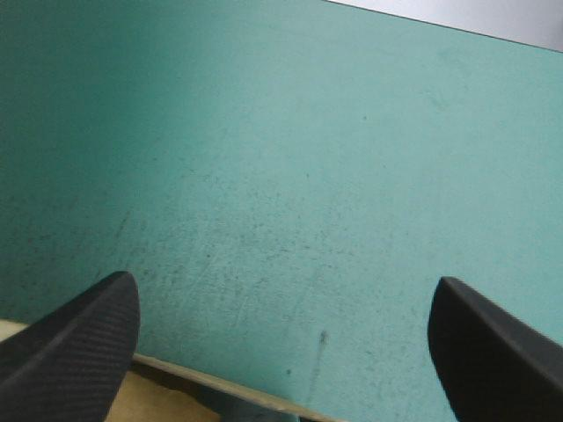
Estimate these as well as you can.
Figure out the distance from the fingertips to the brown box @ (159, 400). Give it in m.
0.258
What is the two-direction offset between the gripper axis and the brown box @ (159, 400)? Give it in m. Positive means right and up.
[-0.092, -0.190]
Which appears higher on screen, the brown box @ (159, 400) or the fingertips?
the fingertips
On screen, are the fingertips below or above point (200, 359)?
above
